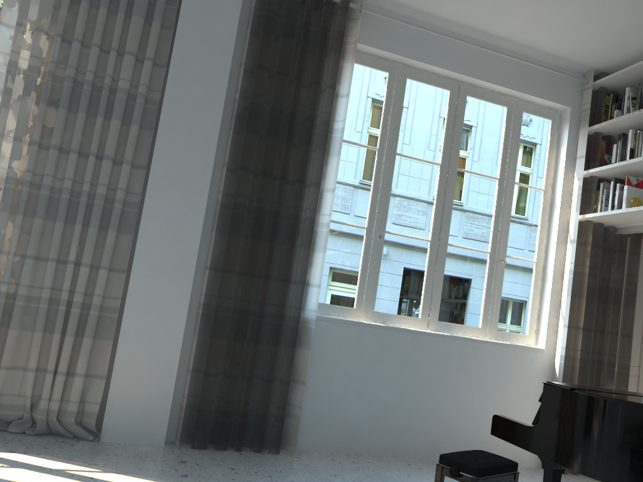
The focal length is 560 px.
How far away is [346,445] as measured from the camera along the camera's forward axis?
12.7 ft

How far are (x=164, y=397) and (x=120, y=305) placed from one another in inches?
24.8

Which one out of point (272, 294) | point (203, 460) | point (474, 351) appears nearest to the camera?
point (203, 460)

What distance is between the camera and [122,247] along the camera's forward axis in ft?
11.3

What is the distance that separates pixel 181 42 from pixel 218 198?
1.02m

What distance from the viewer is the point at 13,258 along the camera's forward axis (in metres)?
3.22

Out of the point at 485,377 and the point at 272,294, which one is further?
the point at 485,377

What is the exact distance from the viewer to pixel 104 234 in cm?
343

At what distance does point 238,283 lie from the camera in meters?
3.70

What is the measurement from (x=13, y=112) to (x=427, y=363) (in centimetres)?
320

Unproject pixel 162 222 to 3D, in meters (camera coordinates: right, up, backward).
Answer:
(-0.99, 0.16, -3.47)

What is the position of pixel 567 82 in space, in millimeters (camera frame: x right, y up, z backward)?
(2040, 1374, -4620)

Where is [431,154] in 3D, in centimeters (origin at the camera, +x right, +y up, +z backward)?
(85, 72, -432)

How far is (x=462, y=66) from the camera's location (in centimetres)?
433

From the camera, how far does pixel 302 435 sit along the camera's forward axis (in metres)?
3.79

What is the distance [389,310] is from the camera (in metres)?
4.14

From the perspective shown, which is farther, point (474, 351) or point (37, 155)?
point (474, 351)

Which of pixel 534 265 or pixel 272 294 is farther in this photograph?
pixel 534 265

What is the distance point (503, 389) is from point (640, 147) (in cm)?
208

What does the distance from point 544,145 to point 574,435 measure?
3127mm

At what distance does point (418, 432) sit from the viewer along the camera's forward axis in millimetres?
4045

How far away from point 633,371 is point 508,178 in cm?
187

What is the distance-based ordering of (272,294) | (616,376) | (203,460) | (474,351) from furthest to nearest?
(616,376) > (474,351) > (272,294) > (203,460)
